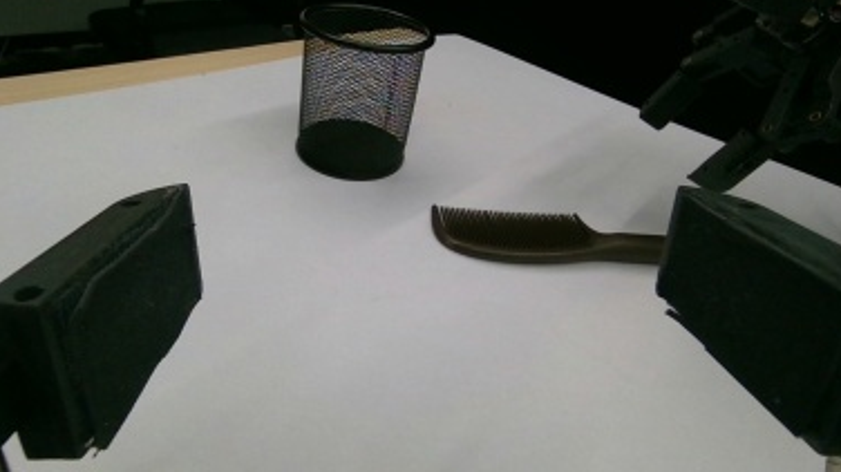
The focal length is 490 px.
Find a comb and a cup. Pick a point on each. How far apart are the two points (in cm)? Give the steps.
Comb: pixel (502, 236), depth ≈ 31.6 cm
Cup: pixel (379, 54), depth ≈ 29.4 cm
Offset across the image ≈ 13.7 cm
Depth offset = 31.6 − 29.4 = 2.2 cm
Distance = √(offset across the image² + depth offset²) = √(13.7² + 2.2²) = 13.9 cm
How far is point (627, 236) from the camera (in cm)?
32.8
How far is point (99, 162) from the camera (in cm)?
31.5
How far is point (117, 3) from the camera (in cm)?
150.2
